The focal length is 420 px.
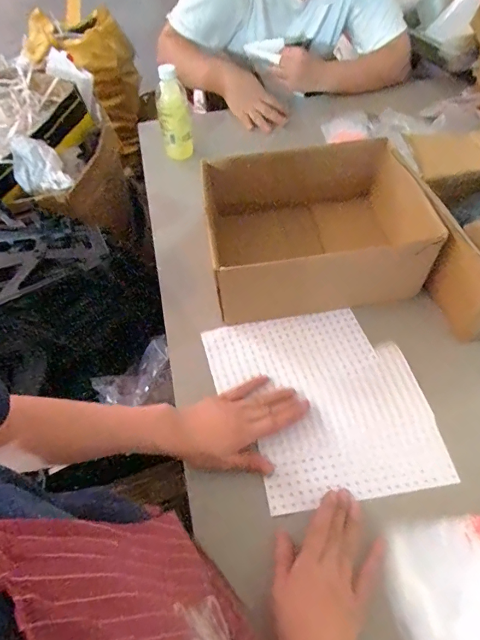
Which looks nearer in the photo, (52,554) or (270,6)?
(52,554)

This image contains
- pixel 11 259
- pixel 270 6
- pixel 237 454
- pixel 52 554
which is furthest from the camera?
pixel 270 6

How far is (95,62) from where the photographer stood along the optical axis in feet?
4.837

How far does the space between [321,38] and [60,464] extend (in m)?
1.050

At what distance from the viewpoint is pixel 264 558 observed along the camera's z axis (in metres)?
0.452

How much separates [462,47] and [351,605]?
1.041 metres

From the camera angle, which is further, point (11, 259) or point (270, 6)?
point (270, 6)

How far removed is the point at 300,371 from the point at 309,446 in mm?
105

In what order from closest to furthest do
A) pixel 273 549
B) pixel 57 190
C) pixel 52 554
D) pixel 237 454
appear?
pixel 52 554
pixel 273 549
pixel 237 454
pixel 57 190

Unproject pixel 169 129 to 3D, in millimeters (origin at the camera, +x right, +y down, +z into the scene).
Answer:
(-136, -367, 801)

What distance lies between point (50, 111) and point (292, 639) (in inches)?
39.75

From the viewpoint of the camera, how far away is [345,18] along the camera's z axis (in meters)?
0.956

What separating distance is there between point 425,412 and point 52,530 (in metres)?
0.476

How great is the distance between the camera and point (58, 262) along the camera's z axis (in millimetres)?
619

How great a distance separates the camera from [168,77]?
0.736m

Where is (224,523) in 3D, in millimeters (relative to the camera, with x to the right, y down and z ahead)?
(-18, 231, 472)

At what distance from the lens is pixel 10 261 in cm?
63.5

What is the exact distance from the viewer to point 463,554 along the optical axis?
0.450 m

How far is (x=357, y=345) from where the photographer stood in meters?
0.603

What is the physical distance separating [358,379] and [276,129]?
588 millimetres

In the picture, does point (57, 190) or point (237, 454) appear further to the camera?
point (57, 190)

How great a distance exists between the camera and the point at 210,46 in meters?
0.947

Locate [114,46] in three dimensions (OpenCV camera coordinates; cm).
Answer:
(-46.3, -100.9, 153.7)
